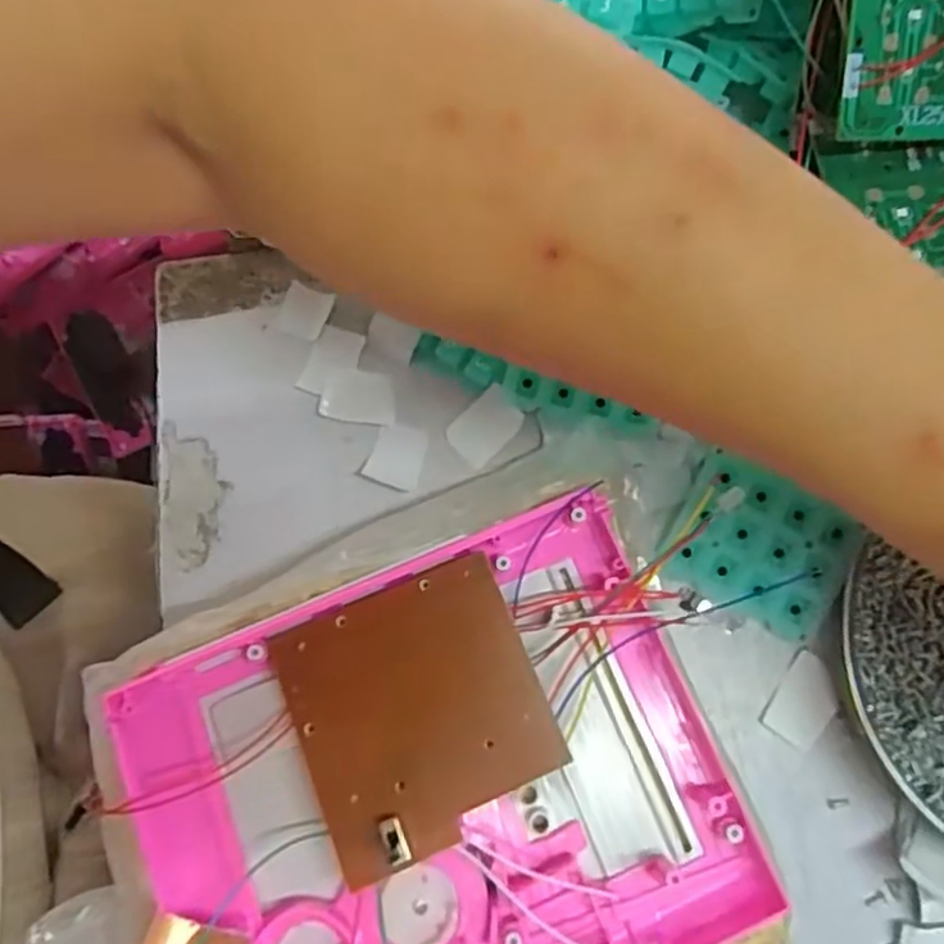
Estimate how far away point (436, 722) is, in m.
0.230
